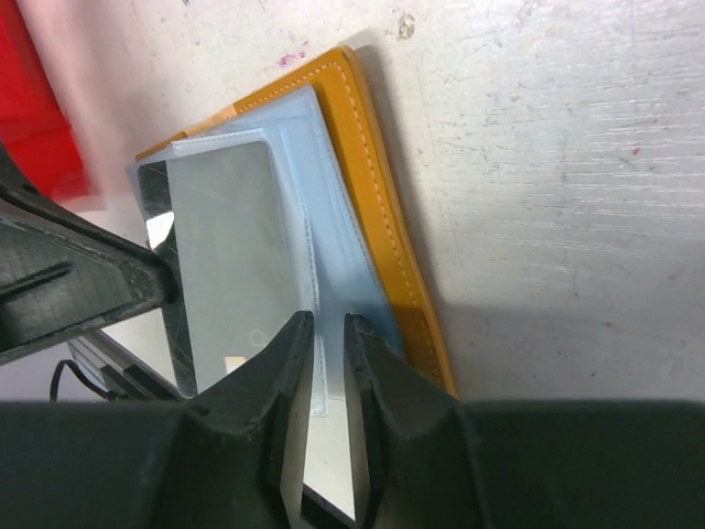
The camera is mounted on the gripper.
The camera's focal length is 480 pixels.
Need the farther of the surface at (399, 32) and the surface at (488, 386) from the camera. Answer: The surface at (488, 386).
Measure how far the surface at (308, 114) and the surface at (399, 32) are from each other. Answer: Around 32 millimeters.
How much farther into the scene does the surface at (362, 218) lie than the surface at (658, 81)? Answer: Around 52 millimeters.
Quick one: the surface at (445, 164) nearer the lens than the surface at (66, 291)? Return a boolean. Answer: True
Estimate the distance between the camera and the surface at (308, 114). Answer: Around 126 millimeters.
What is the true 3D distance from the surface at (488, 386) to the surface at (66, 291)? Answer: Around 145 millimeters.
